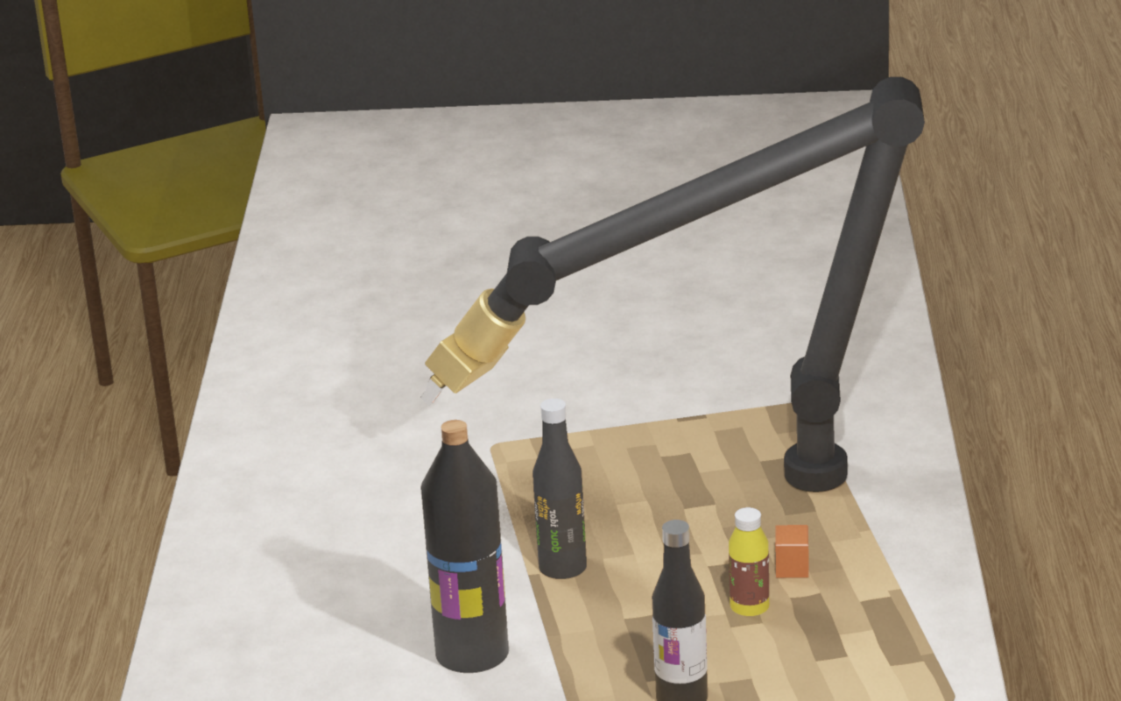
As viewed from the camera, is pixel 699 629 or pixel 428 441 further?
pixel 428 441

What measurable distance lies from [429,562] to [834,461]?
2.026 feet

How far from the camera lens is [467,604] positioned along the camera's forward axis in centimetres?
322.8

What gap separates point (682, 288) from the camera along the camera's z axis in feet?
13.388

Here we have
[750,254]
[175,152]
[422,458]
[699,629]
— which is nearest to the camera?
[699,629]

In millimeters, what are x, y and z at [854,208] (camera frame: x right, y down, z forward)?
(357, -173, 3403)

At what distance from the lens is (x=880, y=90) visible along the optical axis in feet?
10.982

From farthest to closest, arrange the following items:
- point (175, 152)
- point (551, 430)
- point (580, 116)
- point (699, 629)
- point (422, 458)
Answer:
1. point (175, 152)
2. point (580, 116)
3. point (422, 458)
4. point (551, 430)
5. point (699, 629)

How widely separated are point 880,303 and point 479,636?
101.9cm

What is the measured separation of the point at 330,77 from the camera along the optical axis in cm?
466.2

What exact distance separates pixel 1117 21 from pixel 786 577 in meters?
3.529

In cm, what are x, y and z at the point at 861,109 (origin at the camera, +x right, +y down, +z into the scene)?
(36.0, -28.7, 334.3)

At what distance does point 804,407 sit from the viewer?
11.554 feet

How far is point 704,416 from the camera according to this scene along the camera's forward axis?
3758mm

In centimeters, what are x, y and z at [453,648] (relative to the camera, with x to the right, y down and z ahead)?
(-12.5, 34.8, 326.5)

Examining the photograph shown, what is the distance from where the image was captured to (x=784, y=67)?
464.0 centimetres

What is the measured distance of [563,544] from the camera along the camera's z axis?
11.189 feet

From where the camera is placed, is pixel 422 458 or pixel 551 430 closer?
pixel 551 430

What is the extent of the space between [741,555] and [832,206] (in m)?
1.105

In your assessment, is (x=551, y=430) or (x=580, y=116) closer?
(x=551, y=430)

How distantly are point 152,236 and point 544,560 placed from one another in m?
1.642

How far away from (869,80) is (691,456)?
46.84 inches

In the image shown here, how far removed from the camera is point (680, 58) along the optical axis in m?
4.634
